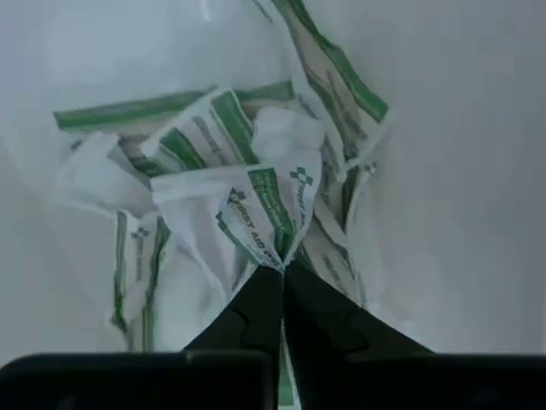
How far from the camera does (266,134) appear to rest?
0.377ft

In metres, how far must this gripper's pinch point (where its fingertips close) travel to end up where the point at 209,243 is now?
0.025

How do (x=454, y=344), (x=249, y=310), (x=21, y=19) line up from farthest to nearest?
(x=454, y=344), (x=21, y=19), (x=249, y=310)

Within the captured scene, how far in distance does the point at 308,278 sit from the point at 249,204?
0.027 meters

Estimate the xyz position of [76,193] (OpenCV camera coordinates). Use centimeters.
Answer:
(-6.4, -0.4, 11.6)

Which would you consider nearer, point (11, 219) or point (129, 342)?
point (11, 219)

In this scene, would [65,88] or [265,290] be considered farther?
[65,88]

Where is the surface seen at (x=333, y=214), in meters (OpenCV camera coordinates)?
(0.021, 0.004, 0.134)

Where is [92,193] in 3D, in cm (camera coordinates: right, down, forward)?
(-5.9, -0.4, 11.6)

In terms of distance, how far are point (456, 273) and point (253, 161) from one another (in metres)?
0.115

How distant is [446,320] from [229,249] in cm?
12.4

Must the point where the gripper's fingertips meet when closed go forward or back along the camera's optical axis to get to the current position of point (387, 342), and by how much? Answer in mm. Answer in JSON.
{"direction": "back", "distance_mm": 48}

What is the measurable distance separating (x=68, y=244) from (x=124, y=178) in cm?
4.5

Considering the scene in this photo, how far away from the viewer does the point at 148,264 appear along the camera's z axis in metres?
0.130

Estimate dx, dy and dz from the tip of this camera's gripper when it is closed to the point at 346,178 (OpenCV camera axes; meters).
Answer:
(0.024, -0.029, 0.019)

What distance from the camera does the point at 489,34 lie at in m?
0.136

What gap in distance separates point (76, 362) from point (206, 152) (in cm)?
8.8

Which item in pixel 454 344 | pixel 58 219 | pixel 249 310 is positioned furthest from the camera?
pixel 454 344

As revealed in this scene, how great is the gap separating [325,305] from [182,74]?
0.283 feet

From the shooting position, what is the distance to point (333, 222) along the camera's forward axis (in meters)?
0.132

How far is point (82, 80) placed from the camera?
0.379 ft

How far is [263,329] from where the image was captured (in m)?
0.065

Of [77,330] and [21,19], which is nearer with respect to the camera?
[21,19]

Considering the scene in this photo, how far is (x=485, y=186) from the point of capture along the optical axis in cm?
15.8

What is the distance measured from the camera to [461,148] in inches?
5.96

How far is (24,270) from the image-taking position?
0.393ft

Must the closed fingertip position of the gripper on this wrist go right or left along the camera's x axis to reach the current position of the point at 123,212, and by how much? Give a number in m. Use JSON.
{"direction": "left", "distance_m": 0.051}
